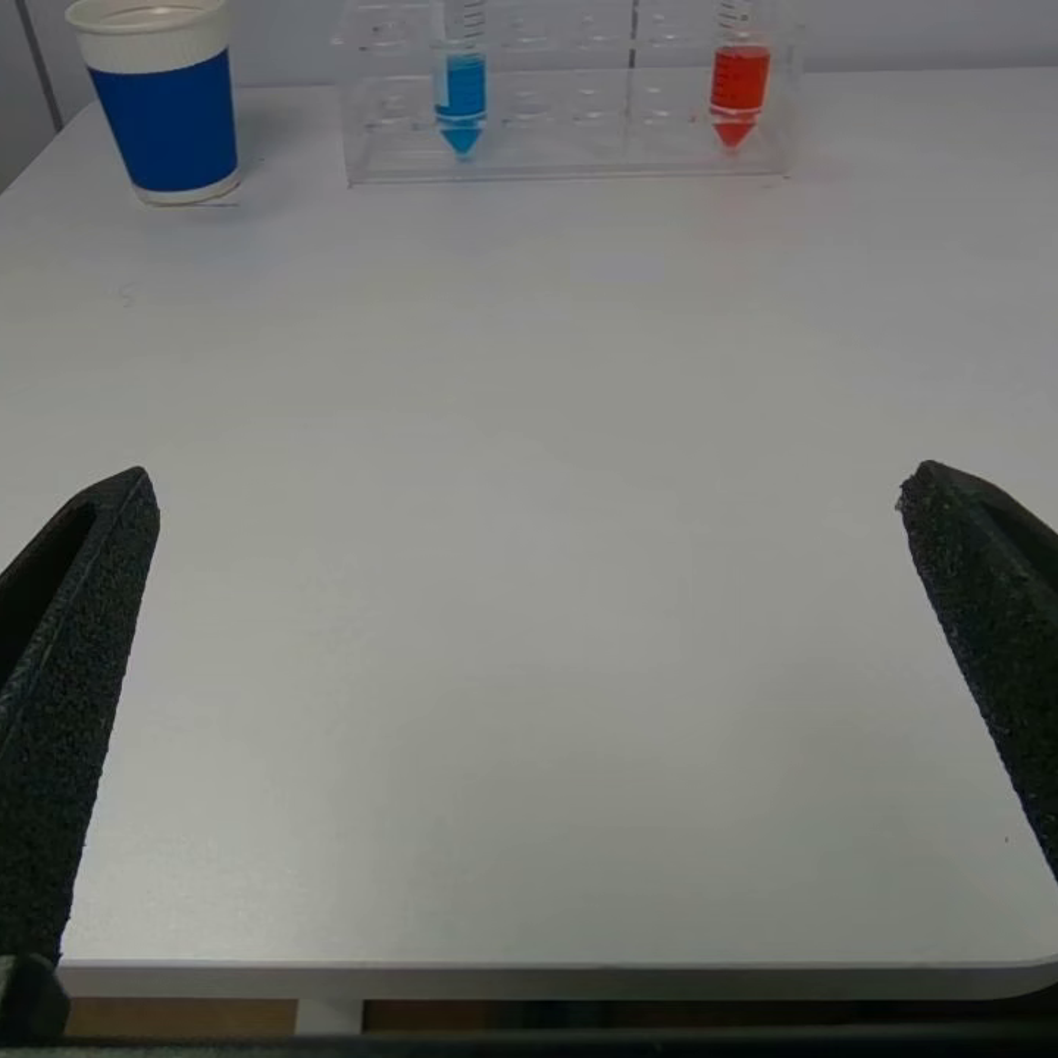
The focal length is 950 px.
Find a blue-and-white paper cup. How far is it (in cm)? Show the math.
Location: (191, 159)
Edges: (103, 104), (231, 95)
Apparent span = √((231 − 103)² + (104 − 95)²) = 128 px
Real span ≈ 6.3 cm
Distance from the camera = focal length × real span ÷ apparent span = 950 × 6.3 ÷ 128 = 46.8 cm
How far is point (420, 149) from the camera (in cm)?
51.9
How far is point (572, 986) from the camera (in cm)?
20.7
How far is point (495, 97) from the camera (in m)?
0.529
